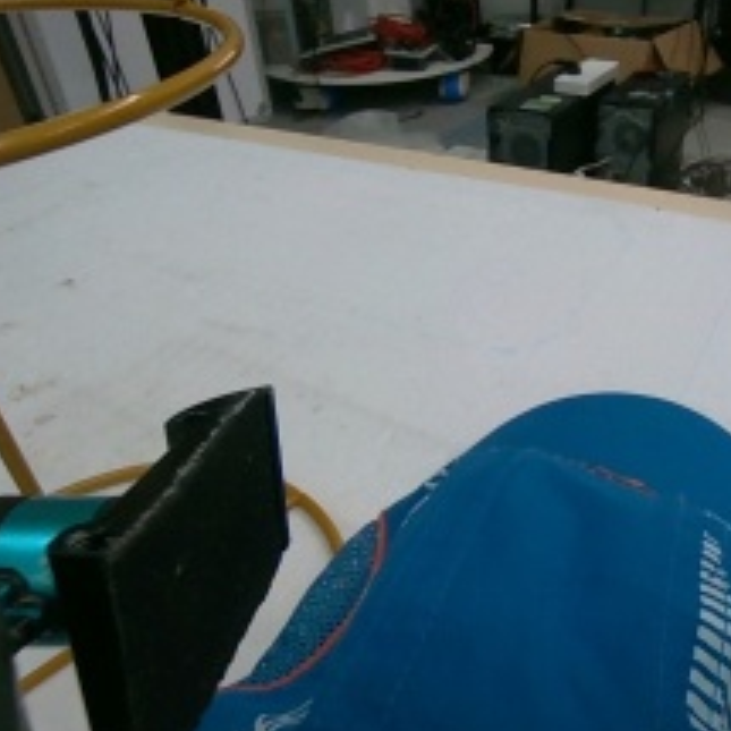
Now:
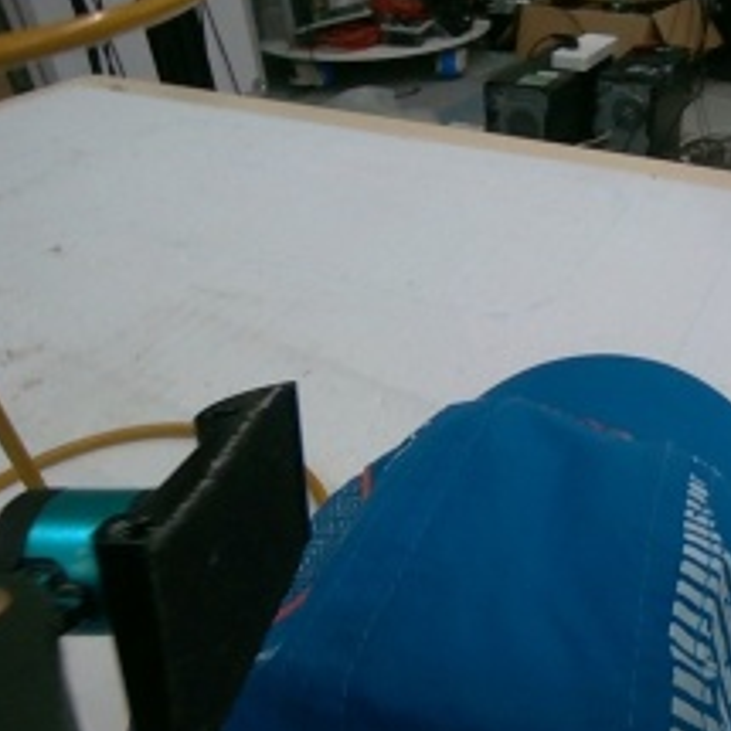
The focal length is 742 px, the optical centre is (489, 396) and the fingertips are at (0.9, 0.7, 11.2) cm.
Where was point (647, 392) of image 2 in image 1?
[656, 432]
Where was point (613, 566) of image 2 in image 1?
[632, 629]
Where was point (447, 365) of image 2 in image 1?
[455, 401]
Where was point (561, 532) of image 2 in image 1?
[579, 594]
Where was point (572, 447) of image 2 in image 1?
[589, 505]
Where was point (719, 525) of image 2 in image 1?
out of view
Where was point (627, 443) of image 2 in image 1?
[639, 494]
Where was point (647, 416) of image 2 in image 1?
[657, 456]
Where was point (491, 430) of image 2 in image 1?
[508, 486]
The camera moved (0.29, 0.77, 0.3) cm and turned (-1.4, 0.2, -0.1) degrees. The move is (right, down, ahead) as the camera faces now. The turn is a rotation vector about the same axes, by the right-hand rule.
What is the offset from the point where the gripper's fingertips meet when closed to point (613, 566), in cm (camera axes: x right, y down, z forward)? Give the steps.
Same point in image 1: (632, 629)
Lens distortion: small
Without the rotation = (632, 629) rotated by (1.4, -0.2, 0.1) degrees = (628, 609)
Parallax in y = 609 − 566 = 43 px
Pixels from centre = 609 − 396 = 213 px
Depth = (focal length × move down − pixels from centre × move ahead) ÷ parallax = (742 × 0.77 − 213 × 0.3) ÷ 43 = (571.34 − 63.9) ÷ 43 = 507.44 ÷ 43 = 11.8 cm
Right of the camera = (x − centre x) × depth ÷ focal length = (613 − 489) × 11.8 ÷ 742 = 2.0 cm
Down from the camera = (y − centre y) × depth ÷ focal length = (566 − 396) × 11.8 ÷ 742 = 2.7 cm
Offset = (right, down, depth) − fingertips = (2.0, 2.7, 11.8) − (0.9, 0.7, 11.2) = (1.1, 2.0, 0.6) cm
Would the fingertips close on that exact spot? no
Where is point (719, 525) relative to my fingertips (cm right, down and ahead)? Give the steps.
Same point in image 1: out of view, so can't triangulate
Depth ≈ 13.7 cm
Right of the camera = (x − centre x) × depth ÷ focal length = (719 − 489) × 13.7 ÷ 742 = 4.2 cm
Down from the camera = (y − centre y) × depth ÷ focal length = (525 − 396) × 13.7 ÷ 742 = 2.4 cm
Offset = (right, down, depth) − fingertips = (4.2, 2.4, 13.7) − (0.9, 0.7, 11.2) = (3.3, 1.7, 2.5) cm
Would the fingertips close on that exact spot? no
